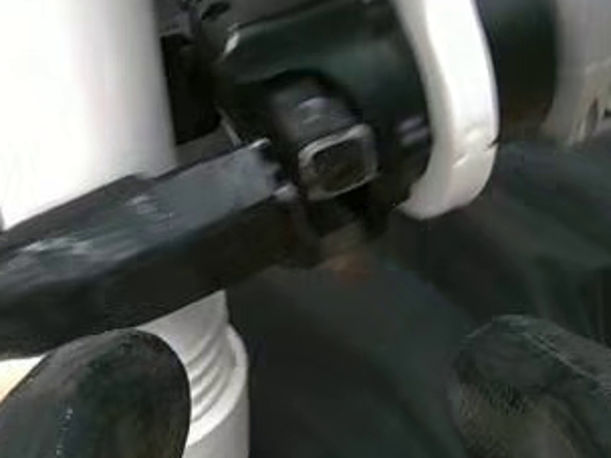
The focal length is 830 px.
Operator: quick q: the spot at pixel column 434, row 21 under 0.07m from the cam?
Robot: no
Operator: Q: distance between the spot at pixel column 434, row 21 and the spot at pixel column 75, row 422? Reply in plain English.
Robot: Close to 0.105m.
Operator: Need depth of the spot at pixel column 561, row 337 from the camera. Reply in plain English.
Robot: About 0.088m from the camera.
